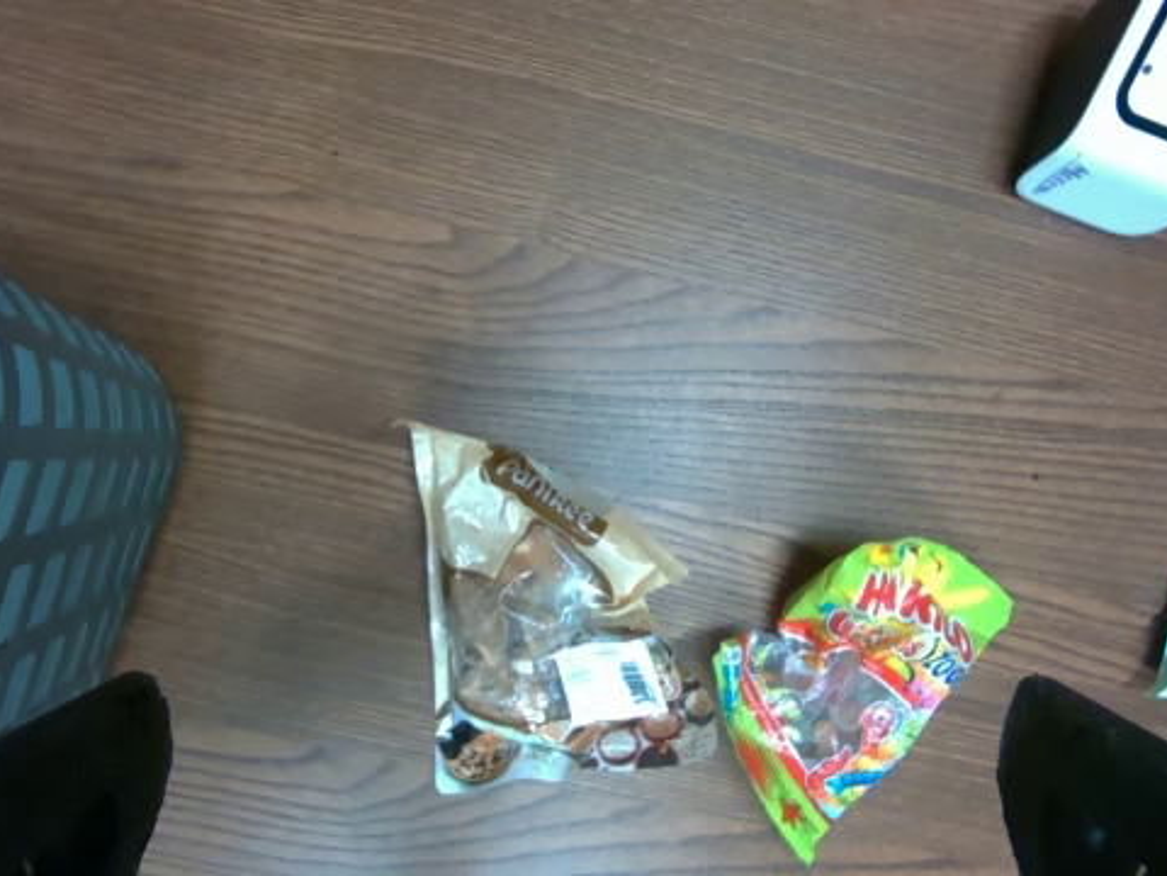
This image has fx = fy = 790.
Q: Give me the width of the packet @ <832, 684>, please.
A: 93 mm
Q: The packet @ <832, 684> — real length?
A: 155 mm
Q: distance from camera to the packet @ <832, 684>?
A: 401 mm
